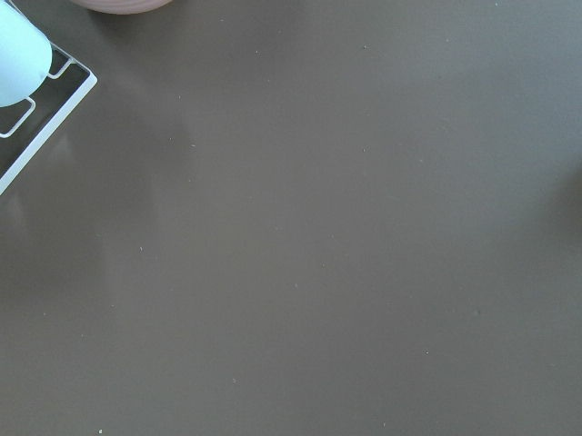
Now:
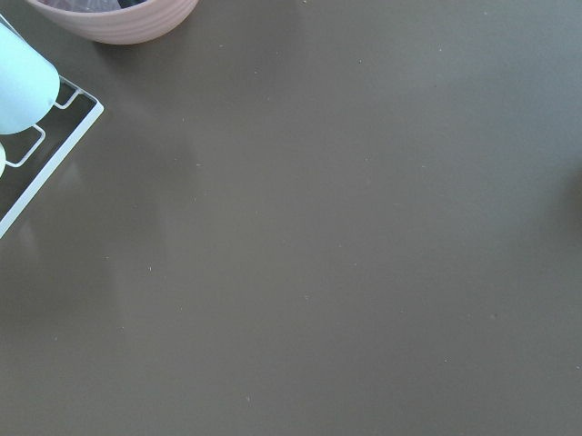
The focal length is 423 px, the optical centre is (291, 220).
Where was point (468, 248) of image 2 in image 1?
[458, 245]
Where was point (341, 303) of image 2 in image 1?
[329, 293]
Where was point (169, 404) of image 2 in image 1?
[156, 382]
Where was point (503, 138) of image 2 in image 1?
[502, 136]
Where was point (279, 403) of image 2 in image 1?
[263, 386]
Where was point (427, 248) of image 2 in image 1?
[418, 242]
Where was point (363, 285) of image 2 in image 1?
[352, 276]
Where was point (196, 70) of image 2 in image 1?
[195, 45]
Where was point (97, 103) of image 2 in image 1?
[90, 74]
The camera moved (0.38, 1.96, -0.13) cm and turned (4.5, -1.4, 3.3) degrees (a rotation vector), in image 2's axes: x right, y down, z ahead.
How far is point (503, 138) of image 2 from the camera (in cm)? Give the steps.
In image 1: (502, 136)
Lens distortion: small
Without the rotation = (502, 136) rotated by (-4.5, 1.4, -3.3) degrees = (508, 157)
Shift in y = 157 − 138 = 19 px
Pixels from centre = 157 − 220 = -63 px
Depth = (focal length × move down − pixels from centre × move ahead) ÷ shift = (423 × 1.96 − (-63) × (-0.13)) ÷ 19 = (829.08 − 8.19) ÷ 19 = 820.89 ÷ 19 = 43.2 cm
